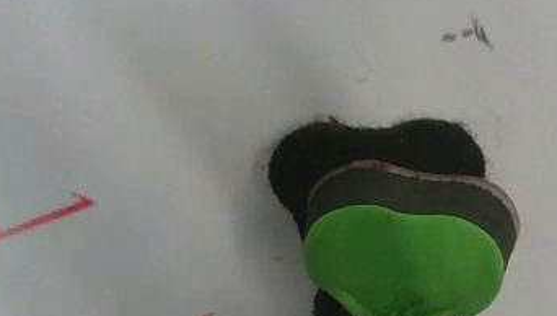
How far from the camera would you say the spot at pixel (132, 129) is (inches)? 5.3
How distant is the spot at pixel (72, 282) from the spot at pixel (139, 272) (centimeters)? 1.5
